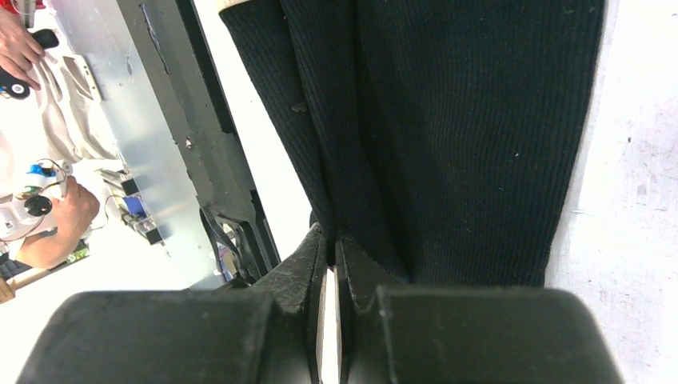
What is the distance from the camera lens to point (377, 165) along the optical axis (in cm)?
16.6

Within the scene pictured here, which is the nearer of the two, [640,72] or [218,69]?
[640,72]

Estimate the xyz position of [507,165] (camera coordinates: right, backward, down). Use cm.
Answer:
(6.1, -12.3, -0.9)

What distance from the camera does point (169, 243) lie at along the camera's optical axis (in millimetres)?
733

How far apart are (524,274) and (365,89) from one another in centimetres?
10.0

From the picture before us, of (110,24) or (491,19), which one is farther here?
(110,24)

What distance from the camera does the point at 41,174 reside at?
92.8 cm

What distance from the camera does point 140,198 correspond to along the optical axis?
752 millimetres

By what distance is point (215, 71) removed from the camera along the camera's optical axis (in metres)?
0.295

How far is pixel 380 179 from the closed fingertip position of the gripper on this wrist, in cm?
3.9

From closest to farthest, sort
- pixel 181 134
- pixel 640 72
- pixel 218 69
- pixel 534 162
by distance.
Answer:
1. pixel 640 72
2. pixel 534 162
3. pixel 218 69
4. pixel 181 134

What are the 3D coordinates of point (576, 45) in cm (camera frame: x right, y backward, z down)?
(6.8, -9.7, -4.1)

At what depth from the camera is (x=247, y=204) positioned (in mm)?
339

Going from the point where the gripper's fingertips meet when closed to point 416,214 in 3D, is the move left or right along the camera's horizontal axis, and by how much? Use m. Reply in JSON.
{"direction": "right", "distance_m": 0.040}

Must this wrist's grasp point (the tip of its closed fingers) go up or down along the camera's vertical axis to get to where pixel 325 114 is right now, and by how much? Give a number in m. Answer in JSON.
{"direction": "up", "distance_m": 0.048}

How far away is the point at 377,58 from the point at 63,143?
110.7 centimetres

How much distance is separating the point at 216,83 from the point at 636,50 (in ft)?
0.935

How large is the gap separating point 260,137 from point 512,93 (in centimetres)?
18.3

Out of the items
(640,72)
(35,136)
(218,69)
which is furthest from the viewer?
(35,136)

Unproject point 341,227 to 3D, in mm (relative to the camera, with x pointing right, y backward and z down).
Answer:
(2, -142, 15)

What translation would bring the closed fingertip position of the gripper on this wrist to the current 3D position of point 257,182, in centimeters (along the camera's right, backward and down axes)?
(-6.3, -14.1, -2.6)

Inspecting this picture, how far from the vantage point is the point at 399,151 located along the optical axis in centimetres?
15.6

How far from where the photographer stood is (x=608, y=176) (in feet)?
0.350

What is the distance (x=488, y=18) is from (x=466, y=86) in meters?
0.022

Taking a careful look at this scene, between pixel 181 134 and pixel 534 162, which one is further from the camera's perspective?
pixel 181 134

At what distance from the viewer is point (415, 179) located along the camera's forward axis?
156 mm
